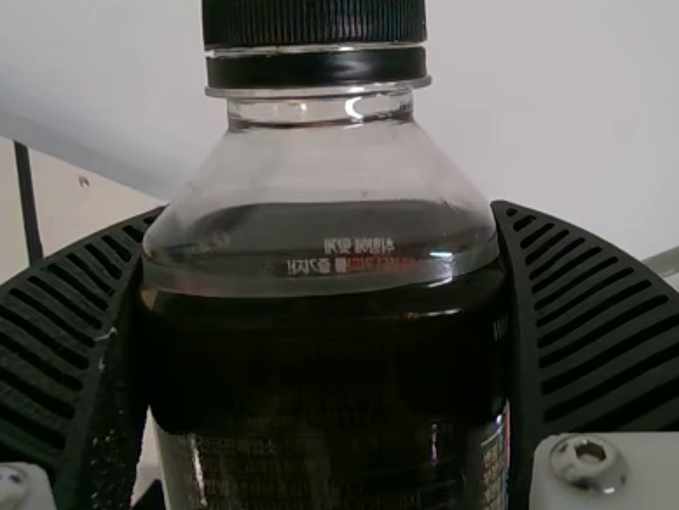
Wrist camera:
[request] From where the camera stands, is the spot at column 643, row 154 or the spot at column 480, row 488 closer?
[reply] the spot at column 480, row 488
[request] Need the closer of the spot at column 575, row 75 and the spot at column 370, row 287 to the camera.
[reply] the spot at column 370, row 287
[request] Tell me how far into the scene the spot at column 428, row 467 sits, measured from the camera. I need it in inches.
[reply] around 3.9 in
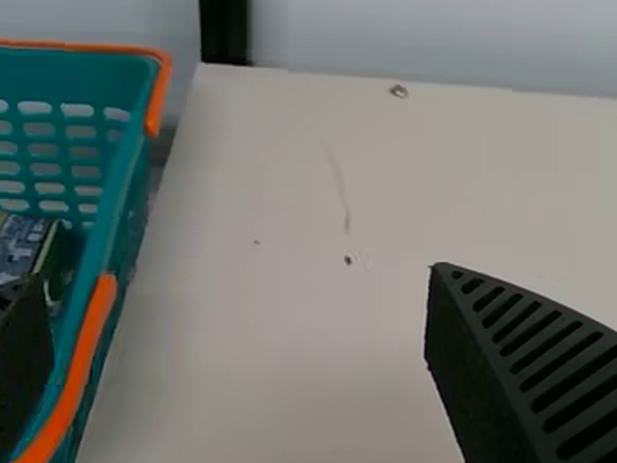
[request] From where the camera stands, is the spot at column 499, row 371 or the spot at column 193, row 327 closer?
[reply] the spot at column 499, row 371
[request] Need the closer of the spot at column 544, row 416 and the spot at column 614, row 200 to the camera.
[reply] the spot at column 544, row 416
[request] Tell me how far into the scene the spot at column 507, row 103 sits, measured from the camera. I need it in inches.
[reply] around 22.7 in
